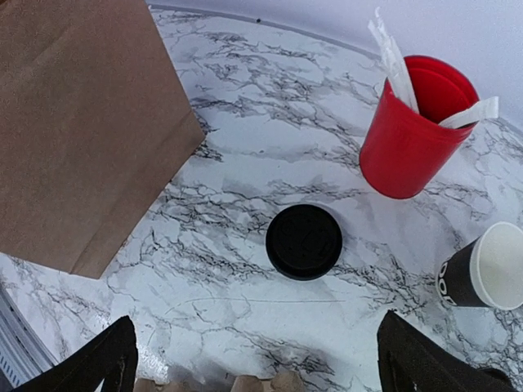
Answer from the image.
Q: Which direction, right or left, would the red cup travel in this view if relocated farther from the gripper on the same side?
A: right
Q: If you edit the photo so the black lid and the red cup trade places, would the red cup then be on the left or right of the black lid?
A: left
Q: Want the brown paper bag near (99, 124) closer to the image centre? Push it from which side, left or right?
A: left
